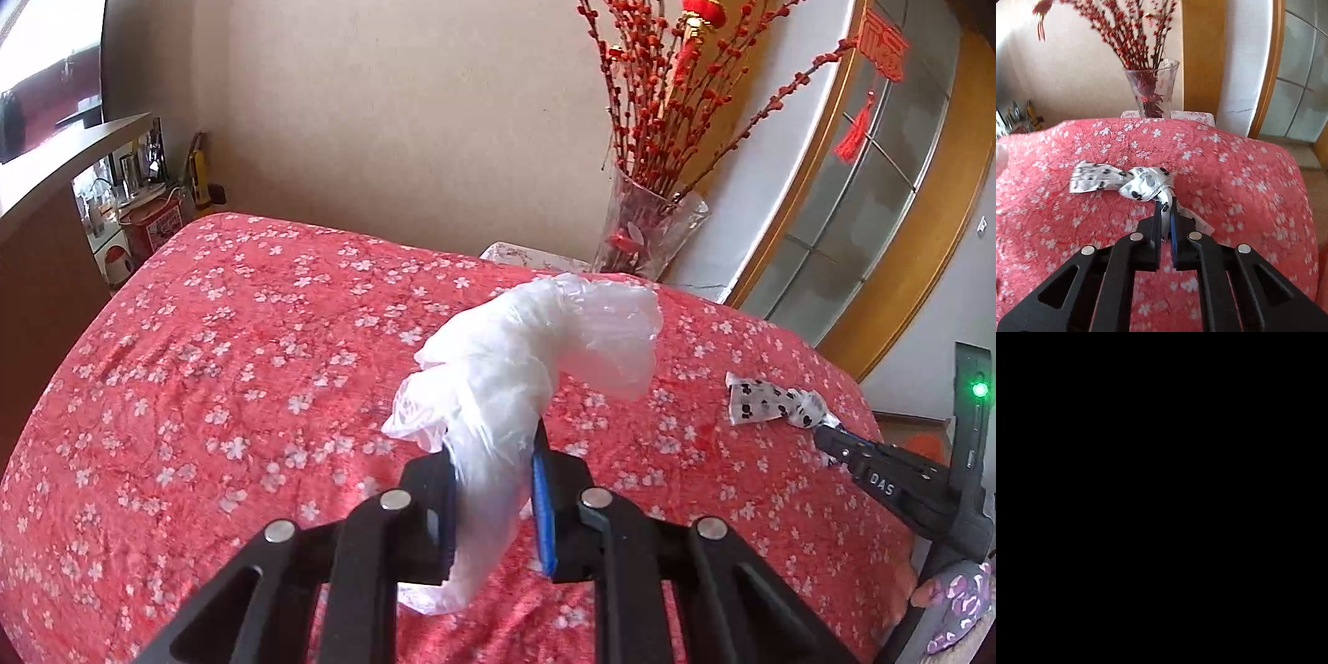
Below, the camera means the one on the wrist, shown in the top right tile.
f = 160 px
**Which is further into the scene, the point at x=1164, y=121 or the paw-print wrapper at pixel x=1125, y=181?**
The point at x=1164, y=121.

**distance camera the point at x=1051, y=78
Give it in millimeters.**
Roughly 614 mm from the viewpoint.

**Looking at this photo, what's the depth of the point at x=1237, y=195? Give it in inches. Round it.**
The point at x=1237, y=195 sits about 5 in away.

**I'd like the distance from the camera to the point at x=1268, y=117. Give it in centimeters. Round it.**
The depth is 98 cm.

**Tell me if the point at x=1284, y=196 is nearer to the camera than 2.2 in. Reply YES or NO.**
NO

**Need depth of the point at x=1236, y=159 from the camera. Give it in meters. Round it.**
That's 0.16 m.

